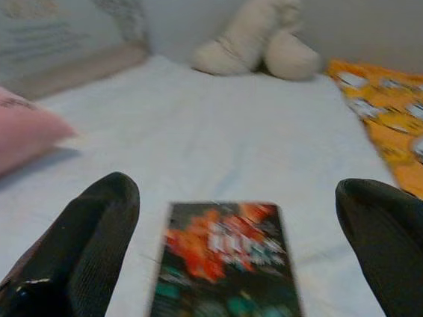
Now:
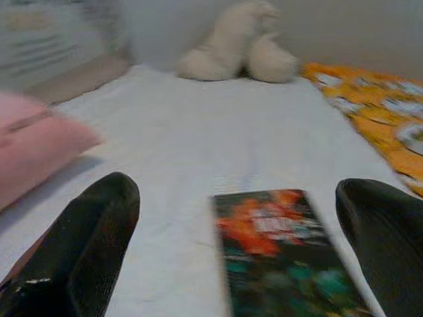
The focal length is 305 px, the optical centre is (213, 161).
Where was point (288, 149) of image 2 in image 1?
[282, 154]
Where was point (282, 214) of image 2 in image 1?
[244, 231]
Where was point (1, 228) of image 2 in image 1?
out of view
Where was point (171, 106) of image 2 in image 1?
[172, 100]
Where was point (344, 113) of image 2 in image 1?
[360, 117]
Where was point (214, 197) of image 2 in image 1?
[174, 205]
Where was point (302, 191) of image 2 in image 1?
[275, 206]
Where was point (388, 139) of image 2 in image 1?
[402, 150]
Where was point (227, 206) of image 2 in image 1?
[183, 216]
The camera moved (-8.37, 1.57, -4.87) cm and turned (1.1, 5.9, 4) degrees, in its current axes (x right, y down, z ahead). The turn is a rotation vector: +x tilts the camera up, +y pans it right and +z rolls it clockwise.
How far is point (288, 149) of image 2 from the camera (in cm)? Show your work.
In image 1: (282, 154)
Lens distortion: small
With the camera's turn undone = (282, 154) rotated by (-1.1, -5.9, -4) degrees = (249, 156)
Shift in x = 249 - 288 = -39 px
Pixels from centre = 249 - 213 = 36 px
Depth = (focal length · move right - pixels from centre · move ahead) / shift = (305 · (-8.37) - 36 · (-4.87)) / (-39) = (-2552.85 - (-175.32)) / (-39) = -2377.53 / (-39) = 61.0 cm
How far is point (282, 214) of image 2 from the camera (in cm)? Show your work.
In image 1: (244, 231)
Lens distortion: small
With the camera's turn undone = (244, 231) rotated by (-1.1, -5.9, -4) degrees = (218, 236)
Shift in x = 218 - 282 = -64 px
Pixels from centre = 218 - 213 = 5 px
Depth = (focal length · move right - pixels from centre · move ahead) / shift = (305 · (-8.37) - 5 · (-4.87)) / (-64) = (-2552.85 - (-24.35)) / (-64) = -2528.5 / (-64) = 39.5 cm
